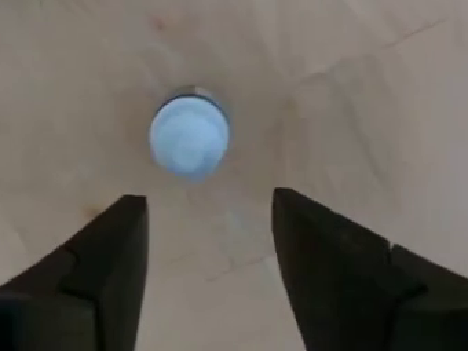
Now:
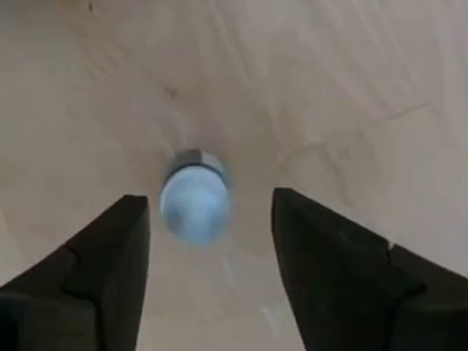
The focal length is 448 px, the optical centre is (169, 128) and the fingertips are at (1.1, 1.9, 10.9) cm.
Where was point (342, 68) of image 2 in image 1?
out of view
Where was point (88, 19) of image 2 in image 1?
out of view
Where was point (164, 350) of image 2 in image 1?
[166, 308]
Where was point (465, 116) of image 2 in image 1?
out of view
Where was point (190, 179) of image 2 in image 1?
[184, 110]
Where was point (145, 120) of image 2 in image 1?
[131, 57]
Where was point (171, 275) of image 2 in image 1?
[169, 226]
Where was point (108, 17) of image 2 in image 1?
out of view
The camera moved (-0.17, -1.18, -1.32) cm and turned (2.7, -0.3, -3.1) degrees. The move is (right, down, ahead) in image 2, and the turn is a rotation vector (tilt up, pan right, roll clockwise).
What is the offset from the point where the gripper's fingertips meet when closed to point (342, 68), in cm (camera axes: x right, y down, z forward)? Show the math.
Same point in image 1: out of view, so can't triangulate
Estimated depth ≈ 13.3 cm
Right of the camera = (x − centre x) × depth / focal length = (342 − 169) × 13.3 / 448 = 5.1 cm
Down from the camera = (y − centre y) × depth / focal length = (68 − 128) × 13.3 / 448 = -1.8 cm
From the fingertips = (right, down, depth) − fingertips = (5.1, -1.8, 13.3) − (1.1, 1.9, 10.9) = (4.0, -3.7, 2.4) cm
Between the fingers? no
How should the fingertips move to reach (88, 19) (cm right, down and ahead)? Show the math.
Same point in image 1: out of view, so can't triangulate
Estimated depth ≈ 13.8 cm
Right of the camera = (x − centre x) × depth / focal length = (88 − 169) × 13.8 / 448 = -2.5 cm
Down from the camera = (y − centre y) × depth / focal length = (19 − 128) × 13.8 / 448 = -3.4 cm
From the fingertips = (right, down, depth) − fingertips = (-2.5, -3.4, 13.8) − (1.1, 1.9, 10.9) = (-3.6, -5.3, 2.9) cm
Between the fingers? no
